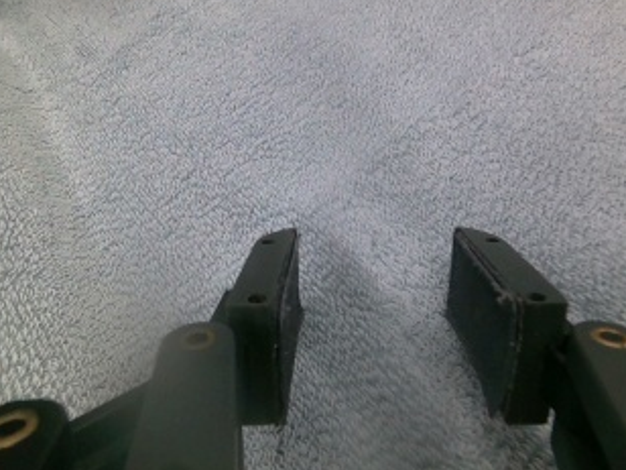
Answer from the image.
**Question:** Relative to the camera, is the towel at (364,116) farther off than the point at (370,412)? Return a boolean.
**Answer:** true

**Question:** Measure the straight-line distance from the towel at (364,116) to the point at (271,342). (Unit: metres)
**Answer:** 0.124 m

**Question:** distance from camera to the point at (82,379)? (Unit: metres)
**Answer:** 0.125 m

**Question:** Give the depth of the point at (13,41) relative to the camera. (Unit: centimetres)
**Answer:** 23.4 cm

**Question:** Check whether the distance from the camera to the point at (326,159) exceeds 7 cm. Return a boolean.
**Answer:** true

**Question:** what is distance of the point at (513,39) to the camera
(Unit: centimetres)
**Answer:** 18.5 cm

